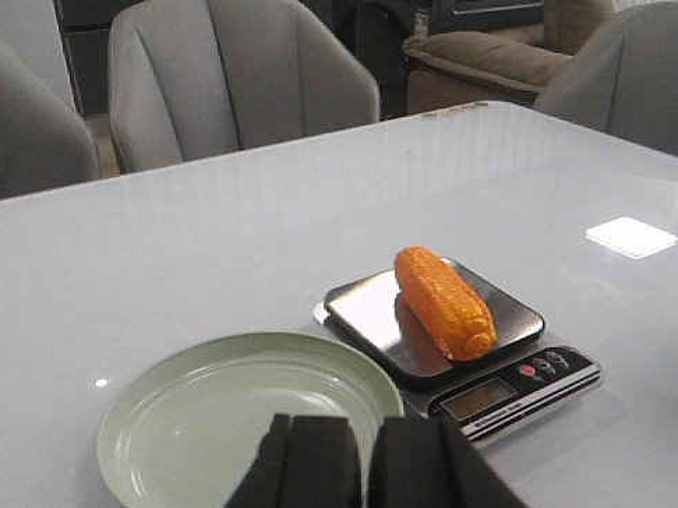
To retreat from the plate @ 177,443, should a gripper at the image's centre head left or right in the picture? Right.
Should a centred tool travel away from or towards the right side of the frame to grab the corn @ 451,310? Towards.
